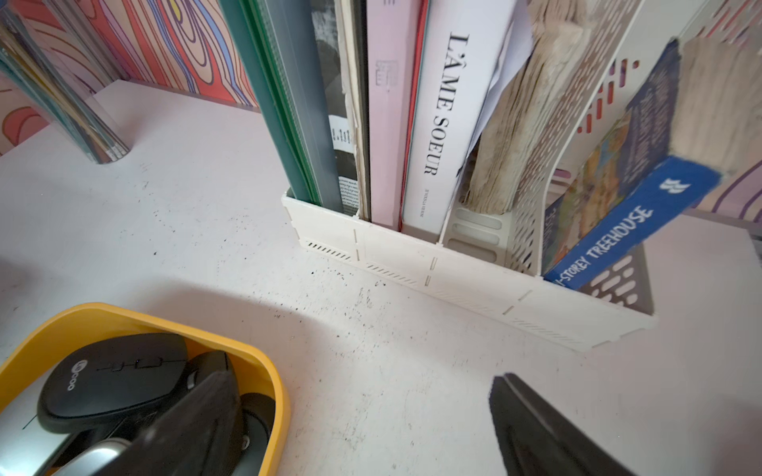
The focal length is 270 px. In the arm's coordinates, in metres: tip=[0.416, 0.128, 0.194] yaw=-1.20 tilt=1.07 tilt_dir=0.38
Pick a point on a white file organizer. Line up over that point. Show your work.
White file organizer: at (412, 256)
Spot straight below the gripper: (372, 419)
Gap right in the image: about 0.041 m
Gap up in the image: about 0.127 m
Image right, in the arm's axes = (cos(yaw), sin(yaw)) = (cos(-1.20), sin(-1.20)) = (0.362, -0.932)
Image up, in the arm's axes = (-sin(yaw), cos(yaw)) = (0.932, 0.362)
Move = gap right * image right + gap up * image up = 0.041 * (0.362, -0.932) + 0.127 * (0.932, 0.362) = (0.133, 0.008) m
New position = tip + move = (0.416, 0.128) + (0.133, 0.008) = (0.549, 0.136) m
Length of the move = sqrt(0.133^2 + 0.008^2) = 0.133 m
Lined up before moving (within 0.02 m)? 0.133 >= 0.02, so no
